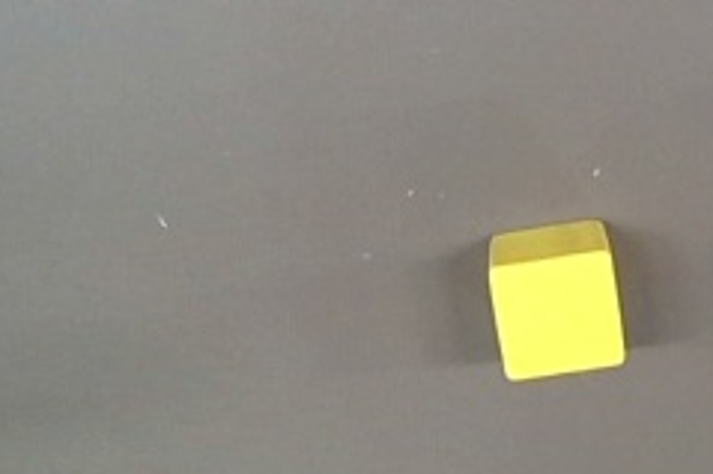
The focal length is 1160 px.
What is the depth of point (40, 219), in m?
0.509
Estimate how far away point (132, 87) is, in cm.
49.3
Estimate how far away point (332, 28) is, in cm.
48.4
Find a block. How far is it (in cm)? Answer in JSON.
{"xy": [556, 299], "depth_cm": 45.8}
